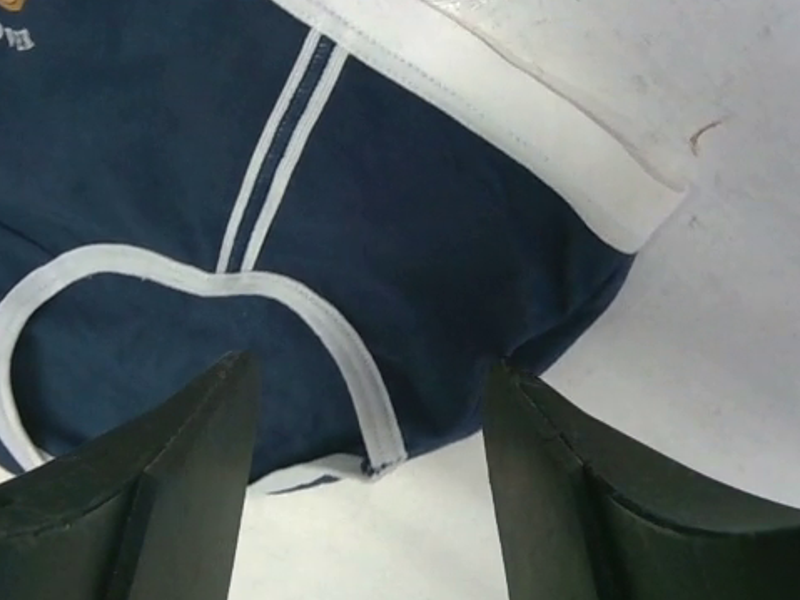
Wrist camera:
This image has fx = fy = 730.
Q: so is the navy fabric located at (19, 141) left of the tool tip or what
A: Yes
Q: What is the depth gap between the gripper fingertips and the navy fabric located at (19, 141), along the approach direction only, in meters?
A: 0.07 meters
